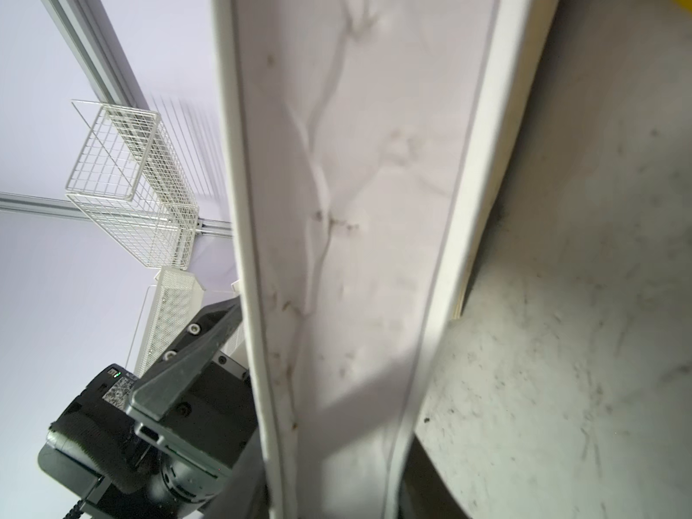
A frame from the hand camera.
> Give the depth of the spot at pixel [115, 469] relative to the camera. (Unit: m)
Roughly 0.184 metres from the viewpoint.
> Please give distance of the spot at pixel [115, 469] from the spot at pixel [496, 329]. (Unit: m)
roughly 0.245 metres
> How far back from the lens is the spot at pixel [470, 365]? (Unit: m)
The depth is 0.166 metres.
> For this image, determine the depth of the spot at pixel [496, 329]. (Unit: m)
About 0.149 metres from the camera.
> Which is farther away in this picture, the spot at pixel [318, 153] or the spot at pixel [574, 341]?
The spot at pixel [574, 341], it's more distant.
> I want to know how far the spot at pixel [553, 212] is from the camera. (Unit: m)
0.123 metres.
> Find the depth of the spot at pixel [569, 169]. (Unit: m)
Somewhere near 0.118 metres.
